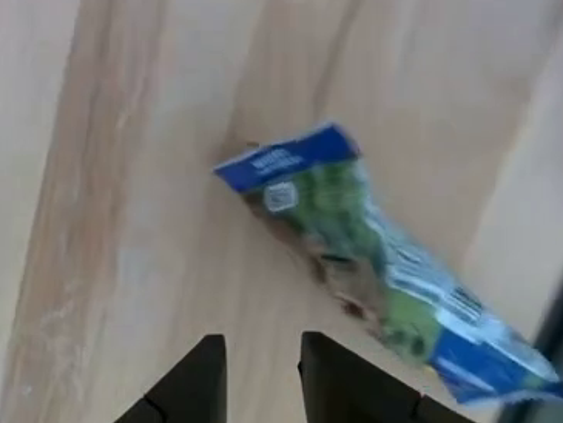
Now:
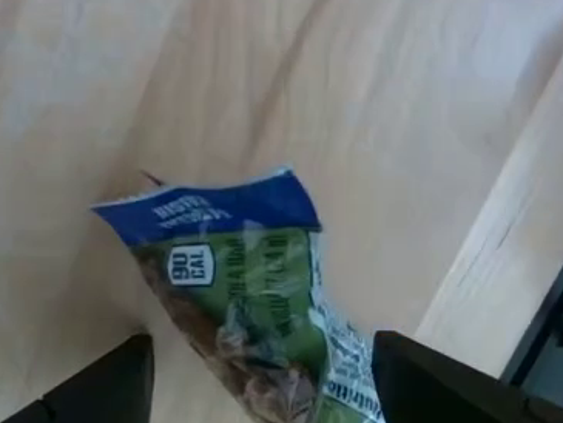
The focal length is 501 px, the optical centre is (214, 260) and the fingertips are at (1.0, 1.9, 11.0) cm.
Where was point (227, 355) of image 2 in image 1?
[312, 254]
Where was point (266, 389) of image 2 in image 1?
[341, 278]
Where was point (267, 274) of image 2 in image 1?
[331, 193]
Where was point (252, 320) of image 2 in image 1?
[326, 227]
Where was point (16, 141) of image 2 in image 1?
[163, 135]
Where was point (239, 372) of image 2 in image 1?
[321, 266]
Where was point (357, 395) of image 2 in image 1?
[419, 289]
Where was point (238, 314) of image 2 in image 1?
[316, 224]
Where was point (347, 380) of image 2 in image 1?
[410, 278]
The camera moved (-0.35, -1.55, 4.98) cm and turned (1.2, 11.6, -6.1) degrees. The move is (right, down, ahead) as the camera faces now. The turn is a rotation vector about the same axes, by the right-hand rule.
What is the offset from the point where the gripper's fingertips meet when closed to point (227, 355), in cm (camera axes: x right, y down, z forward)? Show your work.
Match in image 1: (312, 254)
Lens distortion: small
Without the rotation = (312, 254) rotated by (-1.2, -11.6, 6.1) degrees = (209, 269)
Parallax in y = 269 − 355 = -86 px
Pixels from centre = 269 − 260 = 9 px
Depth = (focal length × move down − pixels from centre × move ahead) ÷ parallax = (501 × (-1.55) − 9 × 4.98) ÷ (-86) = (-776.55 − 44.82) ÷ (-86) = -821.37 ÷ (-86) = 9.6 cm
Right of the camera = (x − centre x) × depth ÷ focal length = (227 − 214) × 9.6 ÷ 501 = 0.2 cm
Down from the camera = (y − centre y) × depth ÷ focal length = (355 − 260) × 9.6 ÷ 501 = 1.8 cm
From the fingertips = (right, down, depth) − fingertips = (0.2, 1.8, 9.6) − (1.0, 1.9, 11.0) = (-0.8, -0.1, -1.4) cm
Is that point where the fingertips would close? yes
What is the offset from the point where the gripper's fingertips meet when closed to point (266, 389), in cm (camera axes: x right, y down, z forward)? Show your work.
Match in image 1: (341, 278)
Lens distortion: small
Without the rotation = (341, 278) rotated by (-1.2, -11.6, 6.1) degrees = (234, 296)
Parallax in y = 296 − 389 = -93 px
Pixels from centre = 296 − 260 = 36 px
Depth = (focal length × move down − pixels from centre × move ahead) ÷ parallax = (501 × (-1.55) − 36 × 4.98) ÷ (-93) = (-776.55 − 179.28) ÷ (-93) = -955.83 ÷ (-93) = 10.3 cm
Right of the camera = (x − centre x) × depth ÷ focal length = (266 − 214) × 10.3 ÷ 501 = 1.1 cm
Down from the camera = (y − centre y) × depth ÷ focal length = (389 − 260) × 10.3 ÷ 501 = 2.7 cm
From the fingertips = (right, down, depth) − fingertips = (1.1, 2.7, 10.3) − (1.0, 1.9, 11.0) = (0.1, 0.8, -0.7) cm
Is that point where the fingertips would close? yes
